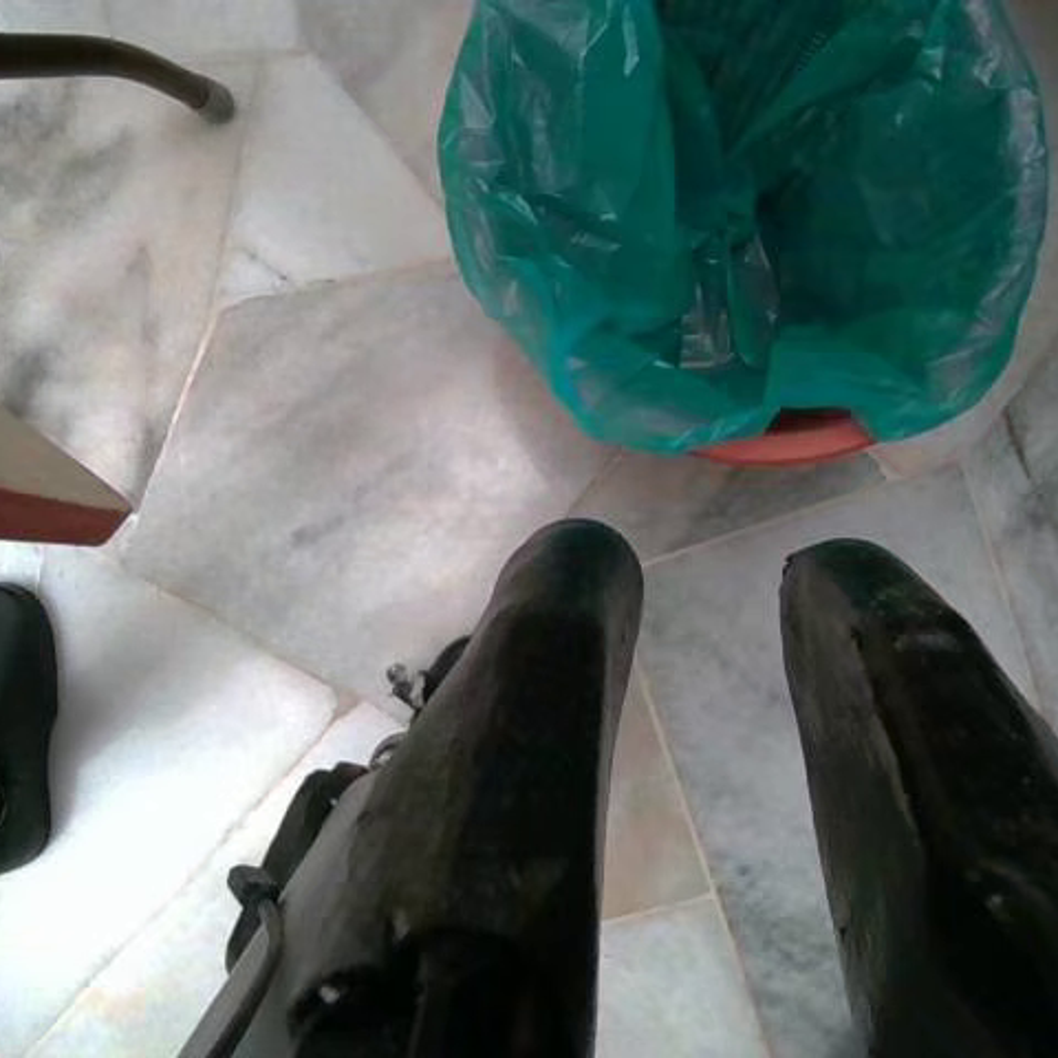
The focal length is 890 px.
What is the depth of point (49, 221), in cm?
61.6
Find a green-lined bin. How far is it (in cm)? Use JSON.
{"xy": [741, 212], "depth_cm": 59.8}
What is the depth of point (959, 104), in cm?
41.8
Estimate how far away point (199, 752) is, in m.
0.622
